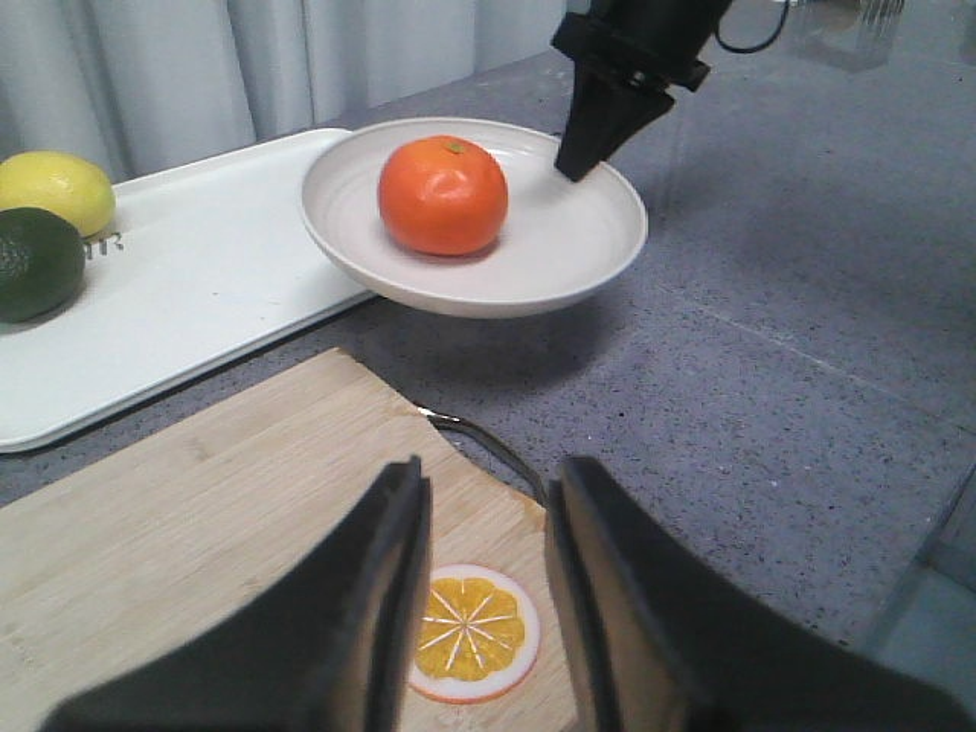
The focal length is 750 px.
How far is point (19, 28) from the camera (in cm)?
55.9
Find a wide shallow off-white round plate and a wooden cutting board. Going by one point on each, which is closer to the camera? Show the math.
Wide shallow off-white round plate: at (571, 237), depth ≈ 45.0 cm
Wooden cutting board: at (144, 548), depth ≈ 32.4 cm
Compare the depths: 32.4 < 45.0
Answer: wooden cutting board
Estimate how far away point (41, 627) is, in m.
0.293
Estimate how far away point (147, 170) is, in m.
0.698
